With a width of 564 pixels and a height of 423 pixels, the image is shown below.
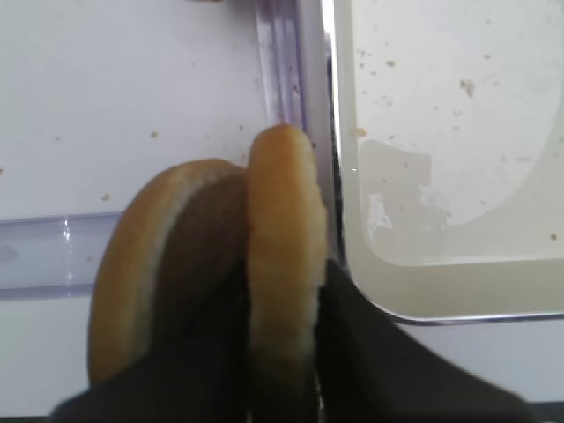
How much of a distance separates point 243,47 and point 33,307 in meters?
0.142

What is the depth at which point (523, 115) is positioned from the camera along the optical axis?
154 mm

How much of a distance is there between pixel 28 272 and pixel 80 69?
89 mm

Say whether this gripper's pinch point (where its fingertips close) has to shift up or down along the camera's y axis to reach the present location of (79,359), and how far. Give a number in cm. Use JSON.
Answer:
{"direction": "down", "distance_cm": 4.7}

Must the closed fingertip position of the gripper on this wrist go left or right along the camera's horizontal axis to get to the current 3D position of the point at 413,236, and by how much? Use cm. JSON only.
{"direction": "right", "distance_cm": 5.0}

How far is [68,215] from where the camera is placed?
0.175 m

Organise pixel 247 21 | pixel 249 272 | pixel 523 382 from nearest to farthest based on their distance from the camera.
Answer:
pixel 249 272, pixel 247 21, pixel 523 382

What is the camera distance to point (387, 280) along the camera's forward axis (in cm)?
16.8

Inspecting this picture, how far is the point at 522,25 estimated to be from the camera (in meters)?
0.146

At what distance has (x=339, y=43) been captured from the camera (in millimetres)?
148

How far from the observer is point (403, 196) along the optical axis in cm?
16.5

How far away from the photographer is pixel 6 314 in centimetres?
19.0

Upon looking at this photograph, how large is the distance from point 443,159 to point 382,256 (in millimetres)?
45

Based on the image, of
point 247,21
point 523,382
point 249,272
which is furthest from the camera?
point 523,382

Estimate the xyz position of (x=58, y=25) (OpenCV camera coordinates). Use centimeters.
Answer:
(-7.9, -5.9, 15.4)

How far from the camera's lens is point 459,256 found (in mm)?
171

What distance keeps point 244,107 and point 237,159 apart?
0.064ft

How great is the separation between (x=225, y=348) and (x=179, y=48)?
11.5cm

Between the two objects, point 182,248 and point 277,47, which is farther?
point 277,47

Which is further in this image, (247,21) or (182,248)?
(247,21)

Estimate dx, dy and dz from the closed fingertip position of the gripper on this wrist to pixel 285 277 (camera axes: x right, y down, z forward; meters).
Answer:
(0.000, -0.012, -0.040)

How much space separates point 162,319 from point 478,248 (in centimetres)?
12.9

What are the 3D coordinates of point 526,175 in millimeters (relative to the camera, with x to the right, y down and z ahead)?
(90, -6, 161)

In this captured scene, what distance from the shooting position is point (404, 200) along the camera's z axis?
0.166m

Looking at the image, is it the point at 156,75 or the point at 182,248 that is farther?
the point at 156,75

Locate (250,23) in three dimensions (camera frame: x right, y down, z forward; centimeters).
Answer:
(-1.1, -5.8, 15.1)

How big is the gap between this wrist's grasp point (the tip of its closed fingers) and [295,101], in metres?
0.070
